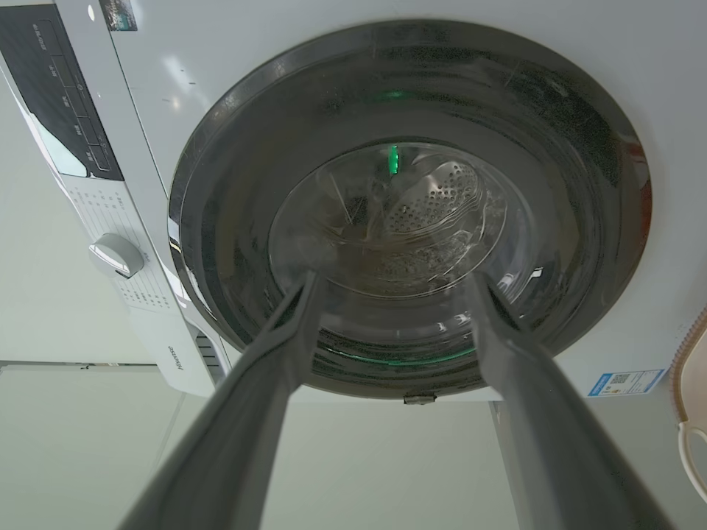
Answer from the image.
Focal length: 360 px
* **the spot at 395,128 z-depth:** 29.6 cm
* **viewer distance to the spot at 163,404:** 129.5 cm
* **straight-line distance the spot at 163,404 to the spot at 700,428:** 142.2 cm
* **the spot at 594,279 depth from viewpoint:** 38.2 cm
